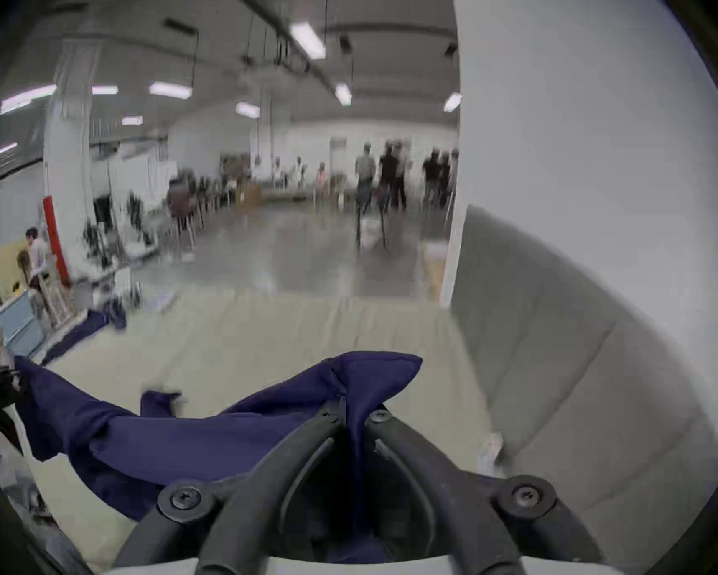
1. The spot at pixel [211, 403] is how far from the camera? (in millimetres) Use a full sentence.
From the viewpoint of this photo, the spot at pixel [211, 403] is 536mm away.
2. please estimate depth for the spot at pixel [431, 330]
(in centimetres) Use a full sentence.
The spot at pixel [431, 330] lies at roughly 91.0cm from the camera.
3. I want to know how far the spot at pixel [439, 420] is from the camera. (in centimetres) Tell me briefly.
The spot at pixel [439, 420] is at a depth of 52.5cm.
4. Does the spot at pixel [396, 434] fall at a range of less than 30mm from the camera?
no
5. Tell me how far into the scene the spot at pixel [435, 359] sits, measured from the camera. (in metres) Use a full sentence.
In this image, the depth of the spot at pixel [435, 359] is roughly 0.752m.
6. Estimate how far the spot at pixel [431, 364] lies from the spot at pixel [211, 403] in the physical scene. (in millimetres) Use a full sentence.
A straight line from the spot at pixel [211, 403] to the spot at pixel [431, 364] would be 688mm long.
